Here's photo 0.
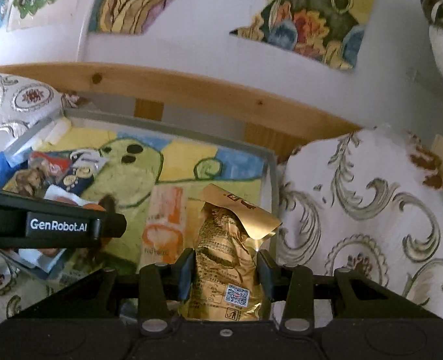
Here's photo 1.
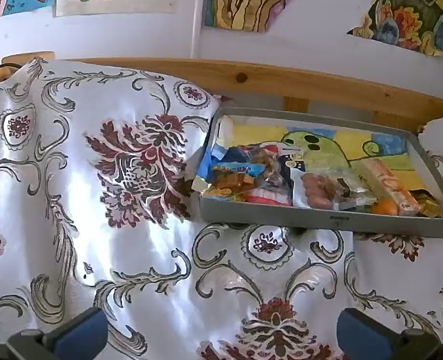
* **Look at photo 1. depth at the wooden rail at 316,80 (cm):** 64.3
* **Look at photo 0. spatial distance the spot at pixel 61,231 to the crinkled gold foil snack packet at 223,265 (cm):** 8.7
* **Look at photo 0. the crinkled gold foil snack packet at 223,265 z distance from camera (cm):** 13.0
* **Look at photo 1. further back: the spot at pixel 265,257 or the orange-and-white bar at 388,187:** orange-and-white bar at 388,187
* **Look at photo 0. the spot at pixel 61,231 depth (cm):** 8.6
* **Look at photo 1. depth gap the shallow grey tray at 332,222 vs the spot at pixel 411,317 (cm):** 7.8
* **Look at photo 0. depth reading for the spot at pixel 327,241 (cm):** 22.2
